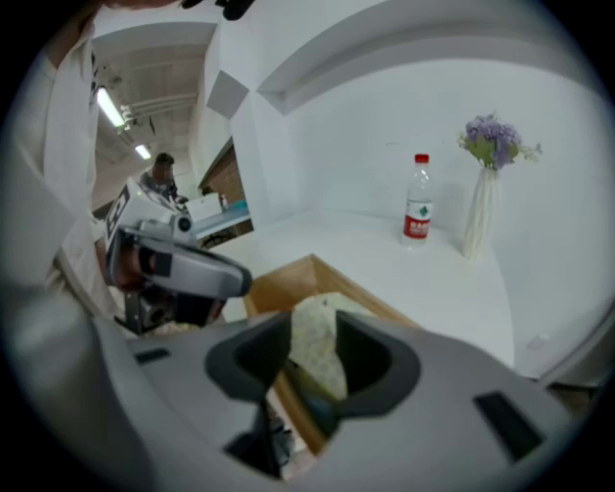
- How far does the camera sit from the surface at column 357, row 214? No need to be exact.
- Around 62 centimetres.
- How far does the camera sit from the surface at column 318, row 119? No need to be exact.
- Around 56 centimetres.
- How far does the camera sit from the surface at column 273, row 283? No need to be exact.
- Around 20 centimetres.
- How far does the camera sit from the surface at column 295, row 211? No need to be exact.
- Around 91 centimetres.
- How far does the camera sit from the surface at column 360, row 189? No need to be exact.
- Around 58 centimetres.
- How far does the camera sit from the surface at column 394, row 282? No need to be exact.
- Around 25 centimetres.
